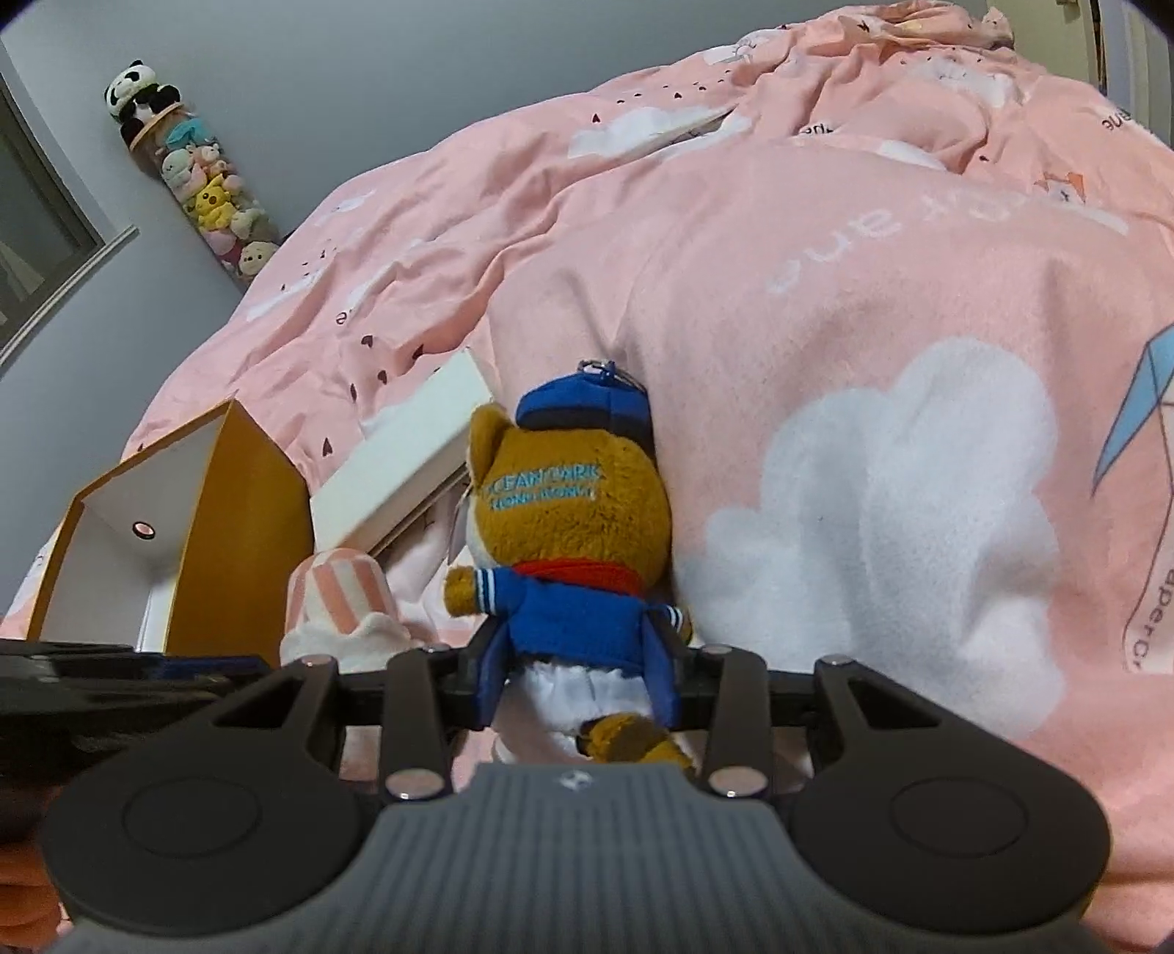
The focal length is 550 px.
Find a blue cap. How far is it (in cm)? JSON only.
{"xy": [593, 398], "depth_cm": 15.5}
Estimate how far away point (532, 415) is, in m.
0.157
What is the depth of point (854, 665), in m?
0.088
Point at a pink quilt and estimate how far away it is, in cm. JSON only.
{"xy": [878, 256], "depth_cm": 11.9}
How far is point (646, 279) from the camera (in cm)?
19.4
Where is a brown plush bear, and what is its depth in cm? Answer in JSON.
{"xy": [569, 531], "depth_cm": 13.8}
